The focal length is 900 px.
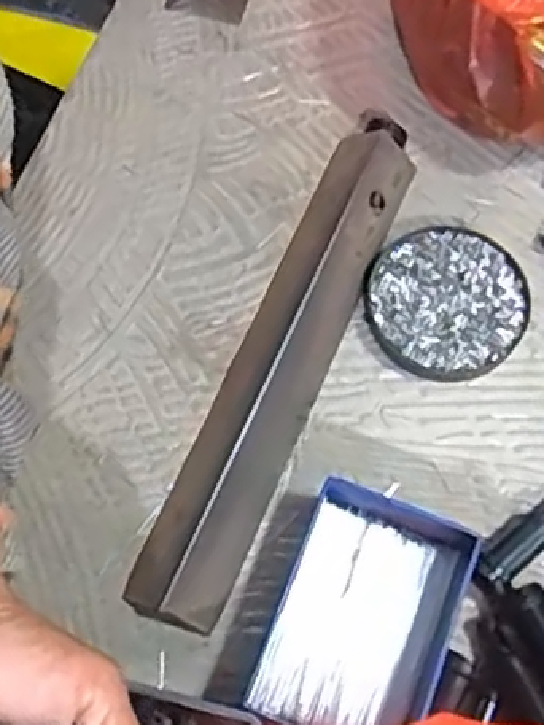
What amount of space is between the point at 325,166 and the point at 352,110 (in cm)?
4.1

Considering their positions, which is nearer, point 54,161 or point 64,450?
point 64,450

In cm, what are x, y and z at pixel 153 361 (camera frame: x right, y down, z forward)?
(-6.4, -0.1, 48.5)

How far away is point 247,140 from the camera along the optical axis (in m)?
0.537

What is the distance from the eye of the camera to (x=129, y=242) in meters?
0.511

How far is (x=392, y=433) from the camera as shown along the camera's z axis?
0.473 meters

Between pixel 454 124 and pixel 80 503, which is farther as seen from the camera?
pixel 454 124

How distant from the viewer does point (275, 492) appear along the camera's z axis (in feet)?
1.518

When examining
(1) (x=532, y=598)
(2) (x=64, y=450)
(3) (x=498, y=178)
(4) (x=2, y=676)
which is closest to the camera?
(4) (x=2, y=676)

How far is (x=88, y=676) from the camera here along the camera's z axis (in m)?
0.312

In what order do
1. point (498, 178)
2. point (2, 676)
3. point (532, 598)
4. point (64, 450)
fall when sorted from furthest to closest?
point (498, 178), point (64, 450), point (532, 598), point (2, 676)

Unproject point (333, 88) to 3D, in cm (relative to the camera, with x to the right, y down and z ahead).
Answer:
(3.8, -17.0, 55.4)

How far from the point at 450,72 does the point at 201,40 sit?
0.160 meters

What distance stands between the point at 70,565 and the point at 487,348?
0.792 feet

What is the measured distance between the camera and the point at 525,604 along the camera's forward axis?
0.422 metres

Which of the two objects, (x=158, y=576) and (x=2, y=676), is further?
(x=158, y=576)

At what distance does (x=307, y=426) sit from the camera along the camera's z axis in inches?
18.58

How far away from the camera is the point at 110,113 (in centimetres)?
54.7

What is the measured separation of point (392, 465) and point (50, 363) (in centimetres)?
19.1

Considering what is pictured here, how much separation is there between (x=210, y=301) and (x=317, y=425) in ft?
0.304

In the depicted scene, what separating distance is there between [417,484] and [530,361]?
9.5cm

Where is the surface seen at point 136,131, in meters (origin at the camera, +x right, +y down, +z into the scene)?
(-0.083, -0.141, 0.541)

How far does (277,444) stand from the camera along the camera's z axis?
0.464 meters
